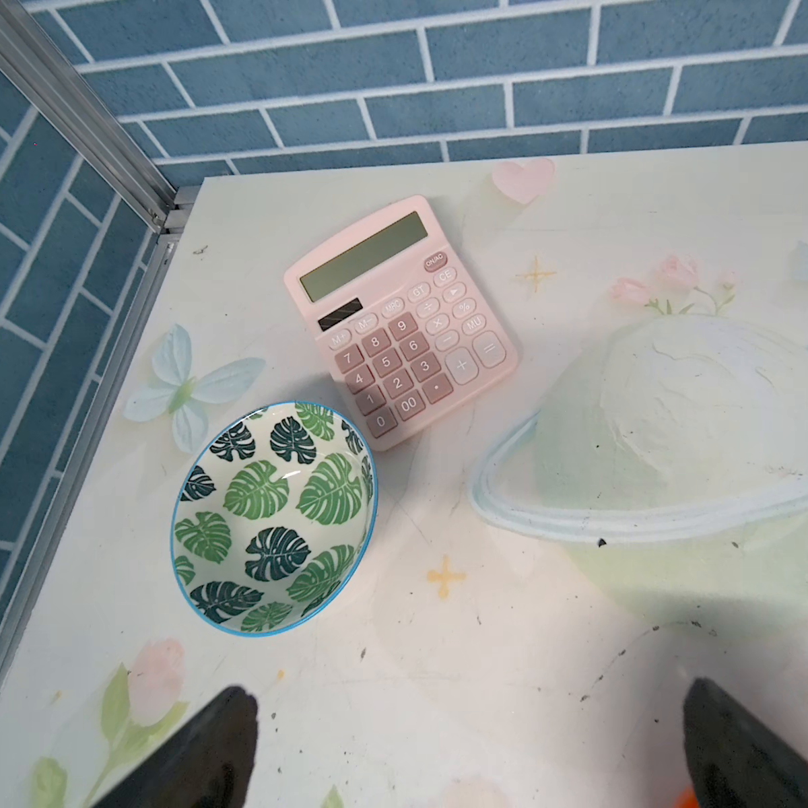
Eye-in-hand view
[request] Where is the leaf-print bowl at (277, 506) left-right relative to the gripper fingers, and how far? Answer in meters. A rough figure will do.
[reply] left 0.12 meters
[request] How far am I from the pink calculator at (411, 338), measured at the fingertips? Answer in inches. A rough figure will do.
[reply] 10 inches
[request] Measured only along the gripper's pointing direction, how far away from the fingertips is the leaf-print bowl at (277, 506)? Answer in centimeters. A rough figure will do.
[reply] 18 centimeters
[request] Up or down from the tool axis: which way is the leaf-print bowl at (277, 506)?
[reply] down
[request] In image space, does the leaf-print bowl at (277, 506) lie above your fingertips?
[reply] yes
